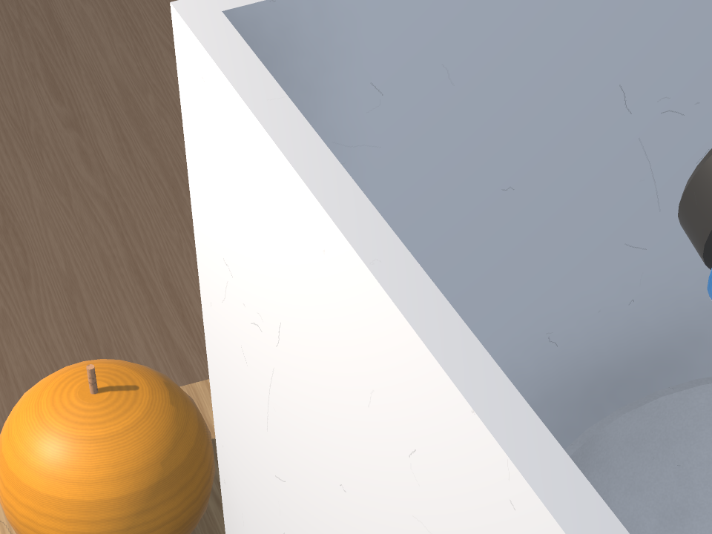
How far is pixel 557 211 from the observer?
56.5cm

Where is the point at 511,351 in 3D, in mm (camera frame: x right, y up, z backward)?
(47, -25, -591)

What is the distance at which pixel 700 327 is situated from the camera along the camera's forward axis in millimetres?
621

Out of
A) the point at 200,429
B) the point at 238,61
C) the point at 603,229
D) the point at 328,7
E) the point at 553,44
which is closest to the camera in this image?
the point at 238,61

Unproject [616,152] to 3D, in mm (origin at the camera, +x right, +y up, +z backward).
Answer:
(75, 33, -562)

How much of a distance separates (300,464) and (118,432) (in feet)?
0.387

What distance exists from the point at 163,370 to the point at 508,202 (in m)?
1.386

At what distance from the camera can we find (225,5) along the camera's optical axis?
48.0 cm

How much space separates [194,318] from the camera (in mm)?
1978

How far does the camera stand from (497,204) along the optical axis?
553mm

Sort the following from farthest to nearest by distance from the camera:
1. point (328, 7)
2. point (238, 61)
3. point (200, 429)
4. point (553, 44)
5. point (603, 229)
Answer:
point (200, 429) → point (603, 229) → point (553, 44) → point (328, 7) → point (238, 61)

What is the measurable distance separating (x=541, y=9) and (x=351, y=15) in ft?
0.185

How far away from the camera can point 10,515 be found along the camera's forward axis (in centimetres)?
60.8

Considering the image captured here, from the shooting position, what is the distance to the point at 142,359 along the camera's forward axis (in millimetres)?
1930

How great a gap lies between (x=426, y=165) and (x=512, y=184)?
1.22 inches

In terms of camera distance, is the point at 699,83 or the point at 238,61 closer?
the point at 238,61

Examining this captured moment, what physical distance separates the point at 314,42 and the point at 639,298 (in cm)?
15.9

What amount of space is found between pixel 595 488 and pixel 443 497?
0.689 feet

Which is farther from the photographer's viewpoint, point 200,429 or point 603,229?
point 200,429

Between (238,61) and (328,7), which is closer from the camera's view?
(238,61)

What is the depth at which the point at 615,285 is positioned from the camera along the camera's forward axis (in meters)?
0.593

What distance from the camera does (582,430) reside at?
24.63 inches

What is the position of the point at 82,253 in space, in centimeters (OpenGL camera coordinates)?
(-29.0, 1.5, -206.9)
